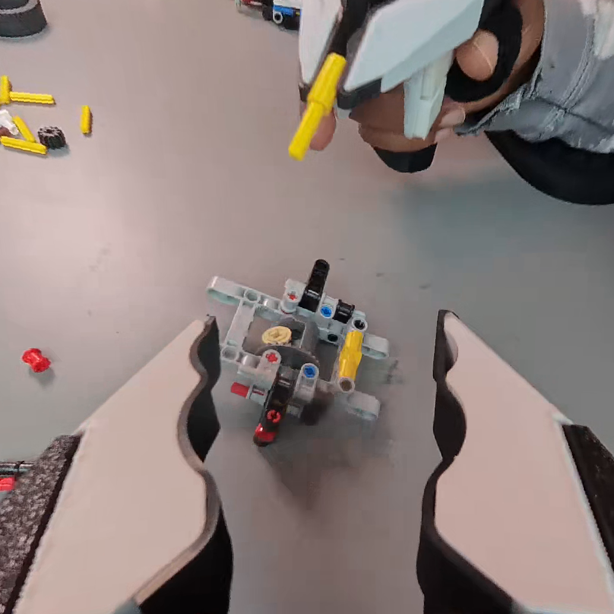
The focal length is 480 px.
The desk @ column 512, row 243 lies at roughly 29.6 cm from the camera.
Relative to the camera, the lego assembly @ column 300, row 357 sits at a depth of 19.3 cm.
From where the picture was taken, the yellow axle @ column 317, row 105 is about 15.2 cm away.
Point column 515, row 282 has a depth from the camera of 27.5 cm.
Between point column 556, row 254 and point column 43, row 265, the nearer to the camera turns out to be point column 43, row 265.
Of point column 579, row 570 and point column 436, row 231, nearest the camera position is point column 579, row 570.
